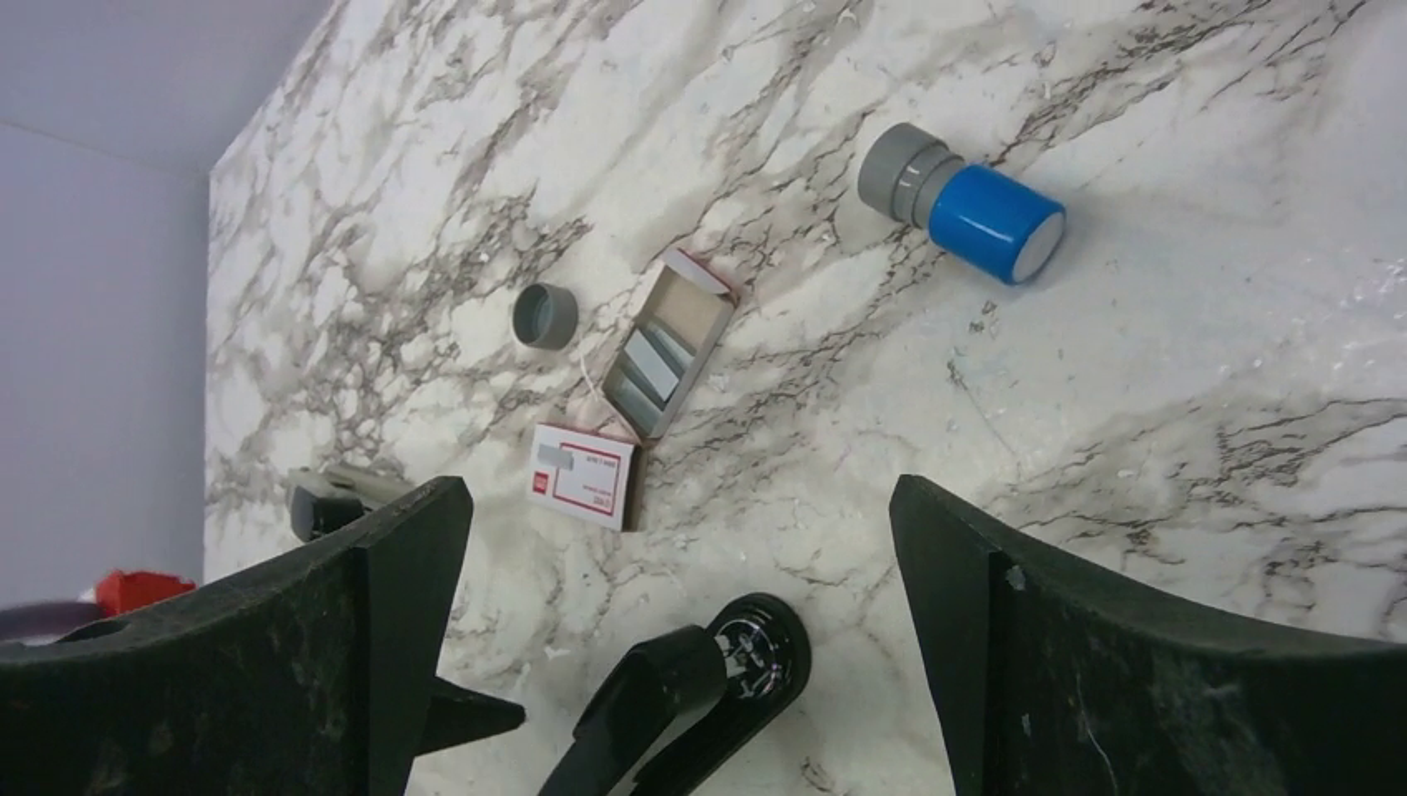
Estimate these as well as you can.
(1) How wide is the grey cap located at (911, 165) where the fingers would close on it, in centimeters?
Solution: My estimate is 2.7 cm.
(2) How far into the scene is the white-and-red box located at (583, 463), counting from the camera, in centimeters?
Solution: It's about 33.0 cm away.
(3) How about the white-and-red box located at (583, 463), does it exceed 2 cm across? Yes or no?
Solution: yes
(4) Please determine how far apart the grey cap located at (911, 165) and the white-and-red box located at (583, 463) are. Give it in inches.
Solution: Approximately 7.5 in.
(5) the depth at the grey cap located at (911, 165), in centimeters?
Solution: Its depth is about 22.5 cm.
